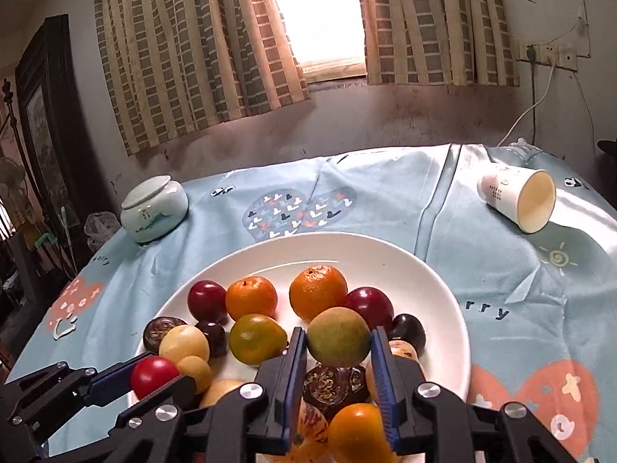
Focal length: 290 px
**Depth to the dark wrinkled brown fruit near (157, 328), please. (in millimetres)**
That's 202 mm.

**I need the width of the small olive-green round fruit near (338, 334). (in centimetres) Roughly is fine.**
Maybe 3 cm.

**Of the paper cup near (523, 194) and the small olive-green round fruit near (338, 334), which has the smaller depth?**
The closer one is the small olive-green round fruit.

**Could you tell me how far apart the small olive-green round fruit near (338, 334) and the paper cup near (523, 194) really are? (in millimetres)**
Estimated: 250 mm.

